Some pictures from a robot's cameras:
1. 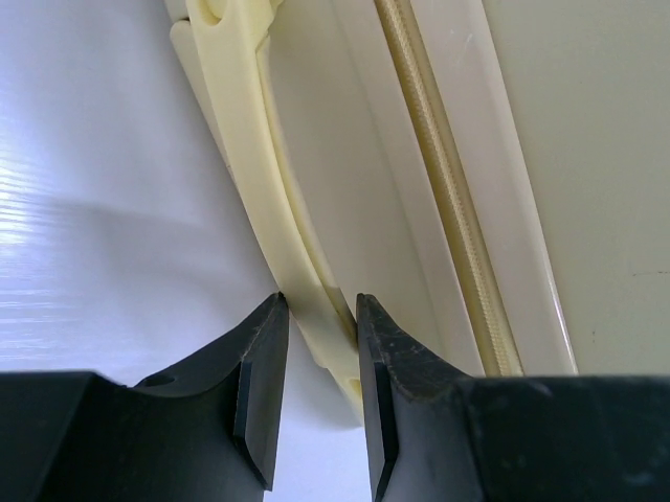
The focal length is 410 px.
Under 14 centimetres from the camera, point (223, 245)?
no
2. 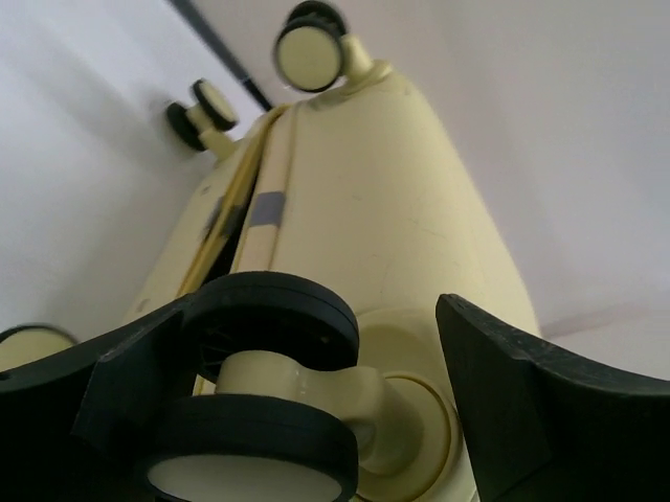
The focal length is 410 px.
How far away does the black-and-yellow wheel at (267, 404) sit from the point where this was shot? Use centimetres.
8.5
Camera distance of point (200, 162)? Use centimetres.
42.7
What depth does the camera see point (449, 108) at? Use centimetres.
55.8
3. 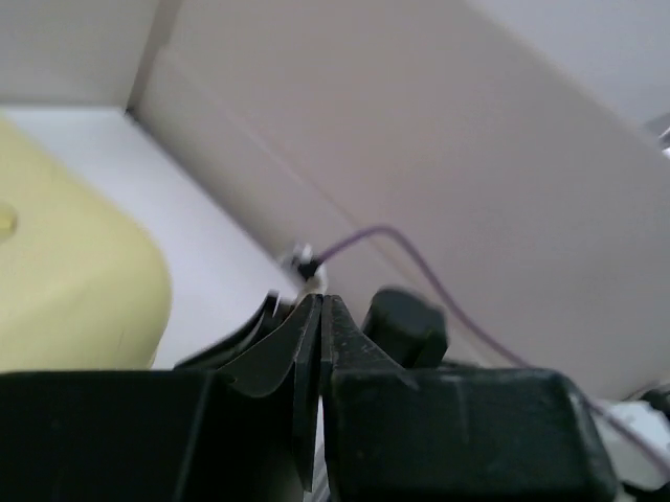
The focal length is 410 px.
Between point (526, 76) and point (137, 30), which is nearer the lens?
point (526, 76)
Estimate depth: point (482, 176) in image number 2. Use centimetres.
64.1
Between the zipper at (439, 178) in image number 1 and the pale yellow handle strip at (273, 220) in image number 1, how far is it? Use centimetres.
6.9
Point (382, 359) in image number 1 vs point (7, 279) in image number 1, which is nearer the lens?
point (382, 359) in image number 1
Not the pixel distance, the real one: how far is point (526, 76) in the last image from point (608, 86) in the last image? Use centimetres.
12.8
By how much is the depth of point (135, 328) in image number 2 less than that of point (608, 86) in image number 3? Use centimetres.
46.2
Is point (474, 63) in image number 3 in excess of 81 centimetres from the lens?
no
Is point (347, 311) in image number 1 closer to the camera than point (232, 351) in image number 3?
yes
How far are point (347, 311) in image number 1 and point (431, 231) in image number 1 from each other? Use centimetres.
5.0
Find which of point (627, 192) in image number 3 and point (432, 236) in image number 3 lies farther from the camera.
point (432, 236) in image number 3
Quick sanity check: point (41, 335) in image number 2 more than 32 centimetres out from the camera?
no
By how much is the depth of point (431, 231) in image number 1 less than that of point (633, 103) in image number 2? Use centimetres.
37.5
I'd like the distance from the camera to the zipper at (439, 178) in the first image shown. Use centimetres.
15.8
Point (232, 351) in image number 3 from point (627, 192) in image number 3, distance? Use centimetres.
55.3
